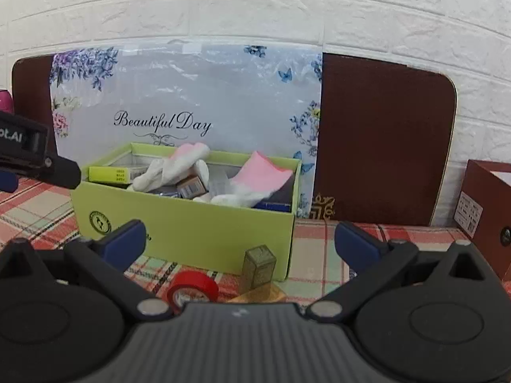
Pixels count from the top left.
For the small gold carton at (259, 267), the width is 30 mm.
Measured point to point, the small gold carton at (259, 267) and the red tape roll at (193, 286) are 61 mm apart.
The small gold carton at (259, 267) is at a depth of 246 mm.
